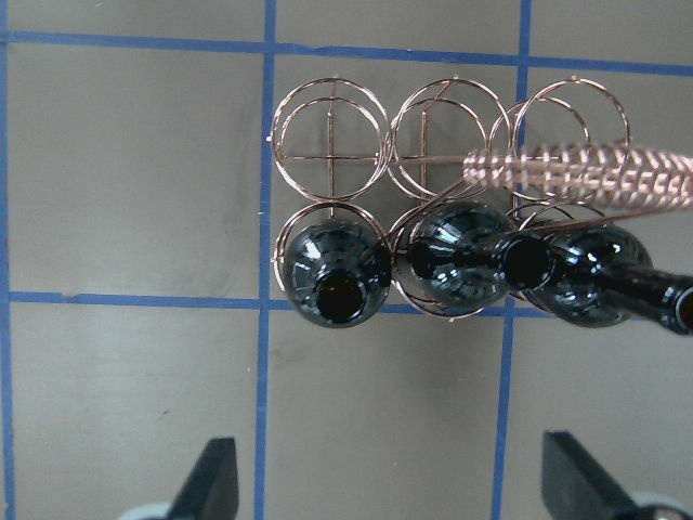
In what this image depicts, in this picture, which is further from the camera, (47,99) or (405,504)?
(405,504)

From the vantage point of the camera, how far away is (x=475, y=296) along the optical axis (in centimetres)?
30.0

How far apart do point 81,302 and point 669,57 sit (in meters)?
0.602

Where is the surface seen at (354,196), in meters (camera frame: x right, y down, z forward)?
(0.001, -0.054, 0.451)

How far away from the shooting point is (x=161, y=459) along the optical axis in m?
0.488

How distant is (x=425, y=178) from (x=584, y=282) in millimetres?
198

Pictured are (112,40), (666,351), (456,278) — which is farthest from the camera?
(666,351)

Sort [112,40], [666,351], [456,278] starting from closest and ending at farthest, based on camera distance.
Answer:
1. [456,278]
2. [112,40]
3. [666,351]

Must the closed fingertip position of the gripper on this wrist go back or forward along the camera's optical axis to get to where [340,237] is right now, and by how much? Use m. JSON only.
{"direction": "forward", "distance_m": 0.144}

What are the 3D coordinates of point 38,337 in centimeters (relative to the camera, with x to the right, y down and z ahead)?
(-29.9, 7.7, 47.4)

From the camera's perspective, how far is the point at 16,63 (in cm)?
45.2

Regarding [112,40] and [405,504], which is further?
[405,504]

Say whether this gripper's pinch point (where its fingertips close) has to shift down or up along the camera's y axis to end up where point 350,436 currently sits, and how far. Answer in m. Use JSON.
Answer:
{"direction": "down", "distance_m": 0.116}

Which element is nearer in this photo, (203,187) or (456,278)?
(456,278)

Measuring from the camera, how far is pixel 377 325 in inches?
19.03

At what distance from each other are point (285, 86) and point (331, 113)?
0.162ft

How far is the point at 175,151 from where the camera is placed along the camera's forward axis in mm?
463

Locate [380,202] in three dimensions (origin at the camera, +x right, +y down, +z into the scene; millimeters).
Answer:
(26, -52, 473)

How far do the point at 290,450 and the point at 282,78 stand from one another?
13.98 inches

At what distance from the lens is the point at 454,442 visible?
49.6cm

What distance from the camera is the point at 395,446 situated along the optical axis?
49.4 centimetres

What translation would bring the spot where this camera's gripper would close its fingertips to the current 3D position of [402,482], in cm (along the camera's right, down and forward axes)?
(3.8, 16.5, 33.8)

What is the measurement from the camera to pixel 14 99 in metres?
0.454

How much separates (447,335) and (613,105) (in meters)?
0.269

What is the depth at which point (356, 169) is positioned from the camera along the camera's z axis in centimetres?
46.9

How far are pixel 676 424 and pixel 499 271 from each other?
40.5cm

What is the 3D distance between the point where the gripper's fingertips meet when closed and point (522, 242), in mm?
115
